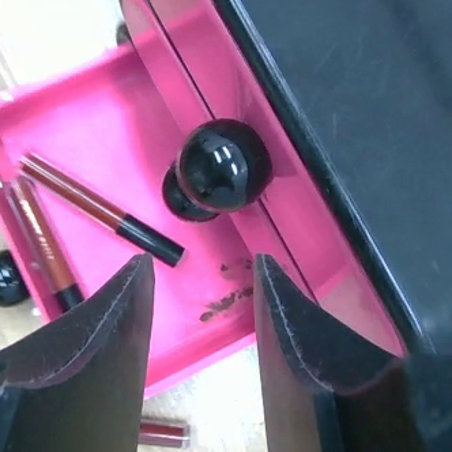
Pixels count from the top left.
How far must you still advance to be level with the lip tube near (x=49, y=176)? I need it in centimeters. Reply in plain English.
Approximately 11.7 centimeters.
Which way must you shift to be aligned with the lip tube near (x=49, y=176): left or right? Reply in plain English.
Confirmed: left.
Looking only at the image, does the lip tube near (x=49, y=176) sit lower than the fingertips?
No.
